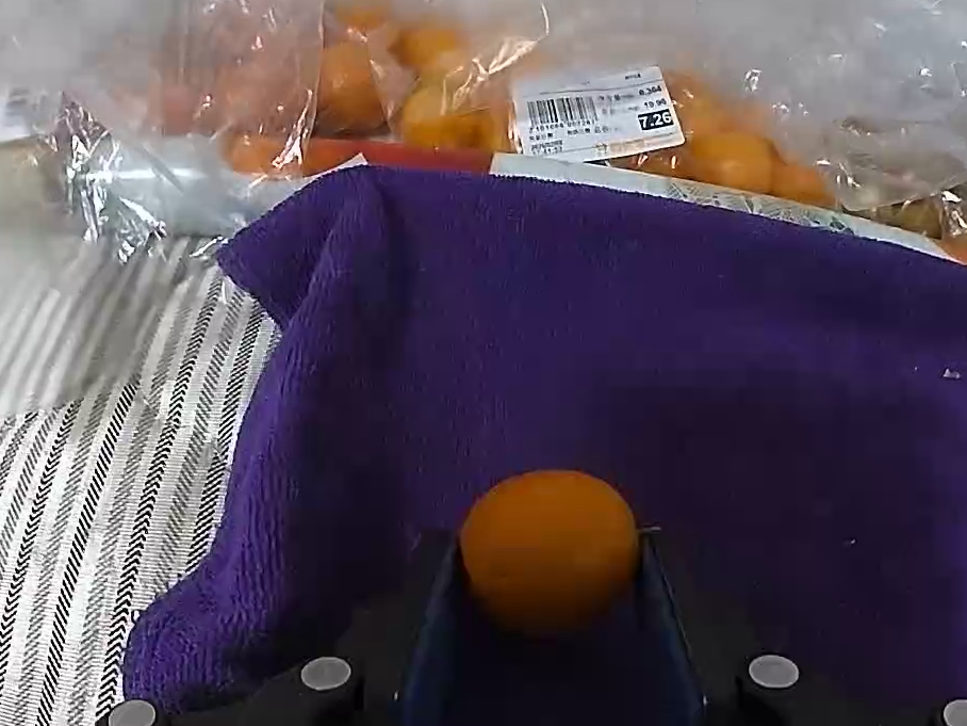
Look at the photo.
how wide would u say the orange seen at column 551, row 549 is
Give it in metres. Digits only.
0.031
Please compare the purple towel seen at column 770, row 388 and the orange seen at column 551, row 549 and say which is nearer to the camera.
orange
